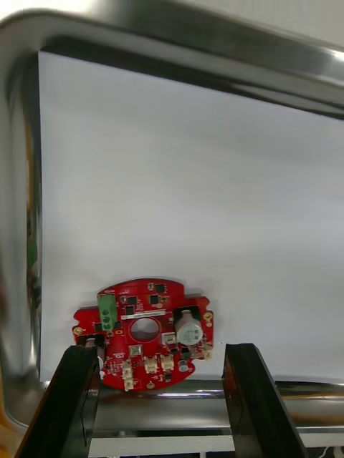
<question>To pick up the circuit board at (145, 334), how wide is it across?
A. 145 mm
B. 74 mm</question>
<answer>B</answer>
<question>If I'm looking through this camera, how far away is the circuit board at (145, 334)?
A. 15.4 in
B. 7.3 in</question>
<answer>B</answer>
